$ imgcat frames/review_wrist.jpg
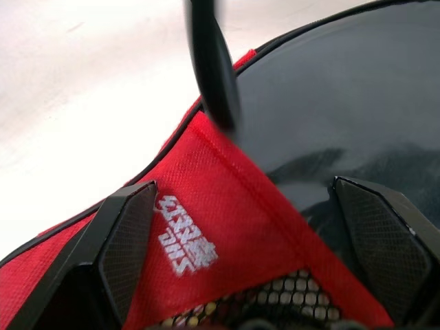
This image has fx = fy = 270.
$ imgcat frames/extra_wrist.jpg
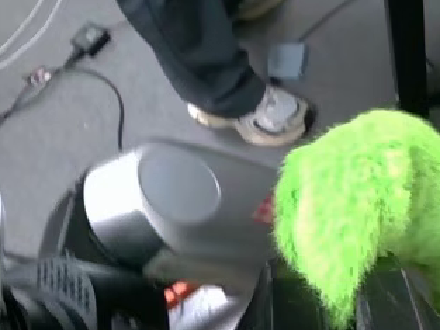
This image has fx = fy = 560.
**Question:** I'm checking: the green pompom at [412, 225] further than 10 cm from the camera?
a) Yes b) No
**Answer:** b

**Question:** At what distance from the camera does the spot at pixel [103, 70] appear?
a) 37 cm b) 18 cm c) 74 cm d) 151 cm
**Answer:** d

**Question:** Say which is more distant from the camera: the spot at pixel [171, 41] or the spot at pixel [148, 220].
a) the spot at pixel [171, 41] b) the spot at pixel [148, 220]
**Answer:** a

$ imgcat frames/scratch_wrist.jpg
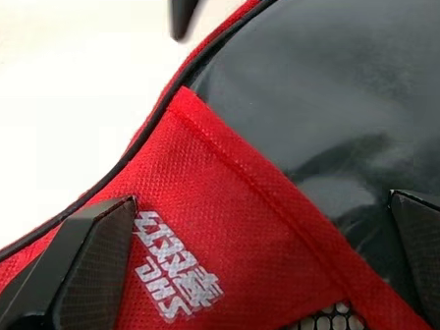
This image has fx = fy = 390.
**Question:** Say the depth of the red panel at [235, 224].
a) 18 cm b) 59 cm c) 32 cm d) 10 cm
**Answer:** d

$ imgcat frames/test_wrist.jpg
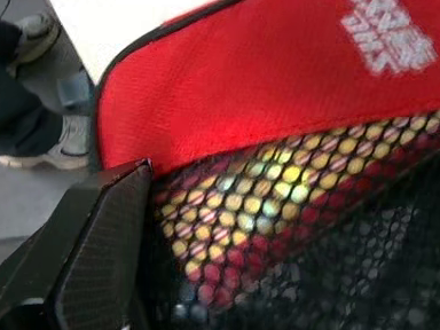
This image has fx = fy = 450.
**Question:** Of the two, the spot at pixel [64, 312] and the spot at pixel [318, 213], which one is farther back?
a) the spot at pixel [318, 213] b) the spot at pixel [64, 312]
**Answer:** a

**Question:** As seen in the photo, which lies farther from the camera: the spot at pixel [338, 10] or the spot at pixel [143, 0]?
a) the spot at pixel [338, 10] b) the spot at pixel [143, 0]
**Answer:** b

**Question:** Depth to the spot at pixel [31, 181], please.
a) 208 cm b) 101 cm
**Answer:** b

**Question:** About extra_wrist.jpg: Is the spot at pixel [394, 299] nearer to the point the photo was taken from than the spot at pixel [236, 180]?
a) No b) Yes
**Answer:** b

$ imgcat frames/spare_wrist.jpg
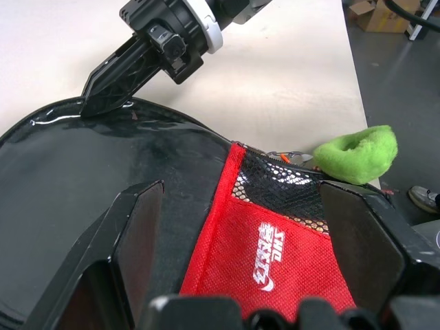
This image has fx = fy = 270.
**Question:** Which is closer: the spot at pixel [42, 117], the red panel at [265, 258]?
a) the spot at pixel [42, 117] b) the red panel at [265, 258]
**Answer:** b

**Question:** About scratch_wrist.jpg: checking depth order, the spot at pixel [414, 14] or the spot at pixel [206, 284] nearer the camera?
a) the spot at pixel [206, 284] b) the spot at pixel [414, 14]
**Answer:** a

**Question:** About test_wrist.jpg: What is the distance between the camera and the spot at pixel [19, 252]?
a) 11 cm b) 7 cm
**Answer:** b

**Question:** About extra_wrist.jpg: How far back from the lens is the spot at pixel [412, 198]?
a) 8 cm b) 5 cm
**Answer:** a

